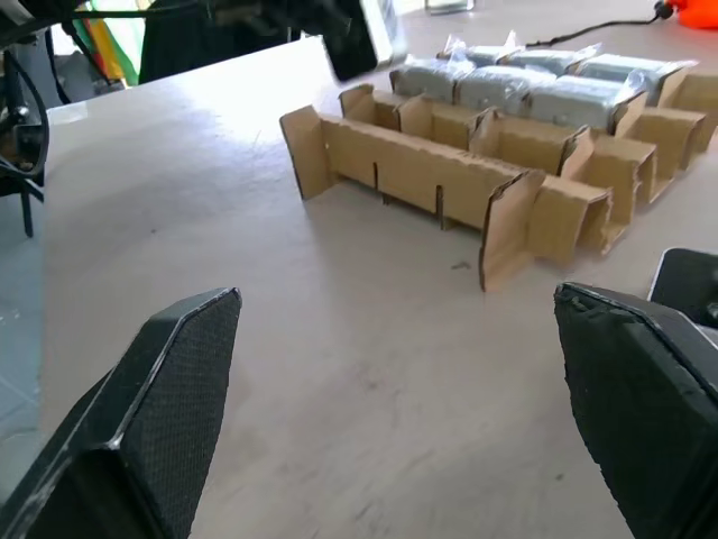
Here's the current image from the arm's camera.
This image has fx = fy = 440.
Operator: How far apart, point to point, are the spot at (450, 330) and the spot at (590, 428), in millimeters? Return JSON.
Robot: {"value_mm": 90}
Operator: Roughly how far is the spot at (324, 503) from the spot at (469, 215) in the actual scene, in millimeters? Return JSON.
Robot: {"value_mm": 141}
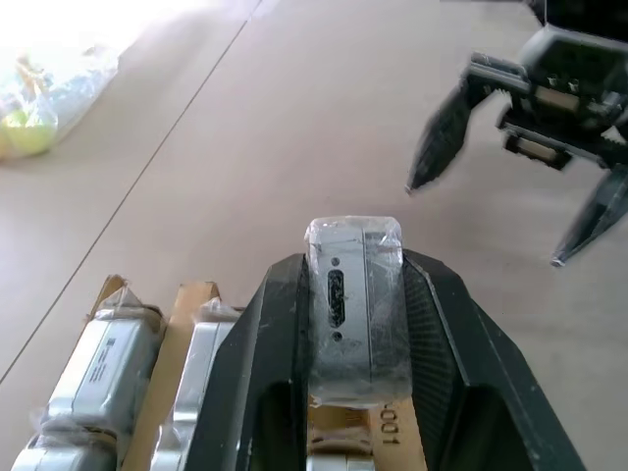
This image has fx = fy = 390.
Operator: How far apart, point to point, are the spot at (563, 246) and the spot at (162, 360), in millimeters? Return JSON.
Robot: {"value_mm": 180}
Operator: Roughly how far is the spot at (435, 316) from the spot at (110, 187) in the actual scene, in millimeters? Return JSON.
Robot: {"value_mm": 285}
